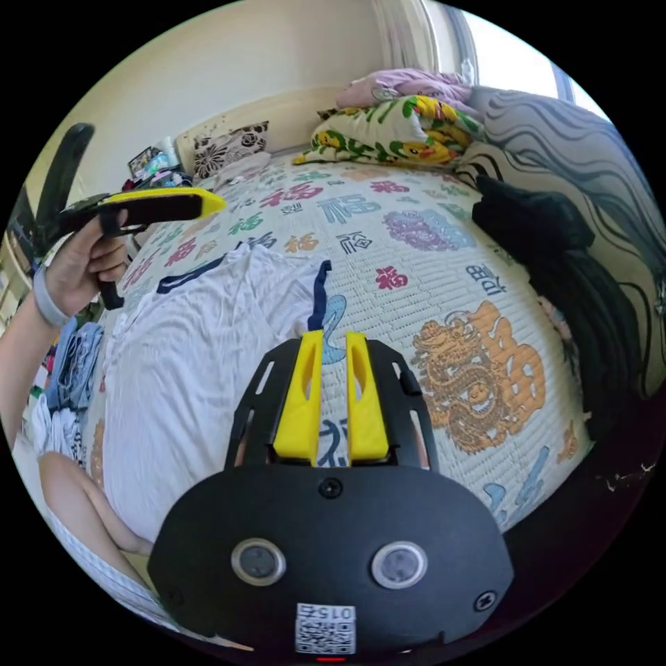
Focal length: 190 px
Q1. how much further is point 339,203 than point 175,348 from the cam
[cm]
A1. 15 cm

